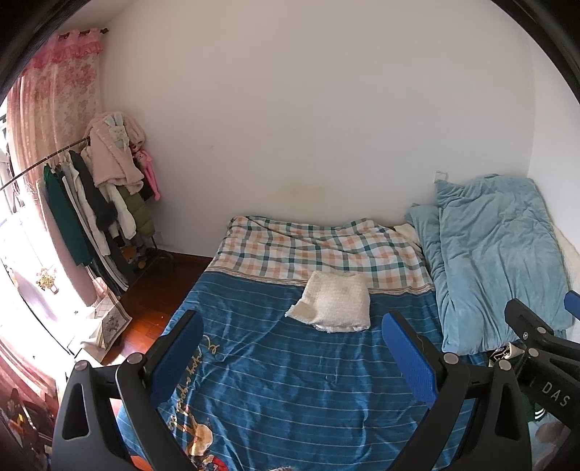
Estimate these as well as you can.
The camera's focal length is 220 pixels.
- So which is further, the folded white fluffy garment located at [335, 306] or the blue striped bedspread located at [290, 384]?
= folded white fluffy garment
- So which is further, pixel [376, 401] or pixel [329, 162]?
= pixel [329, 162]
- So which is further, pixel [456, 313] or pixel [168, 167]?
= pixel [168, 167]
- So which is further, pixel [328, 231] or pixel [273, 95]?
= pixel [328, 231]
- What depth would a depth sensor at the camera report for pixel [238, 212] (m)? Leave out the unit.
= 1.305
